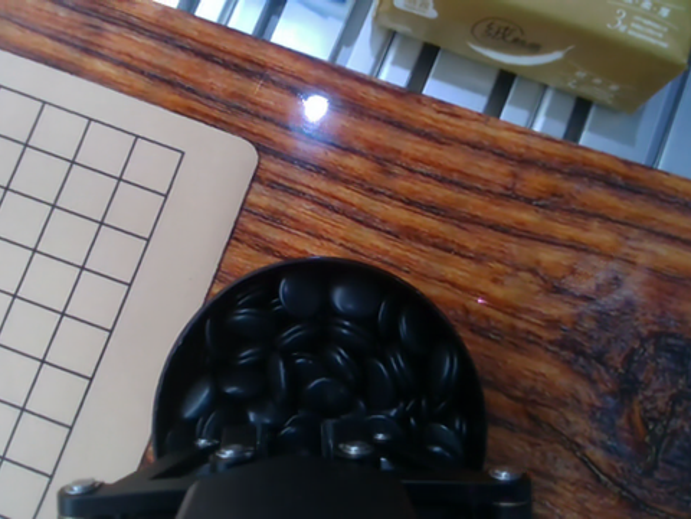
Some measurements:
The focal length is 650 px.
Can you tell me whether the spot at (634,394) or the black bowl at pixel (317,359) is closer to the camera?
Should be the black bowl at pixel (317,359).
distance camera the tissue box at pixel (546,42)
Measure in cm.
It's about 29.0 cm away.
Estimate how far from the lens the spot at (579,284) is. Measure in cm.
I'd estimate 31.3 cm.
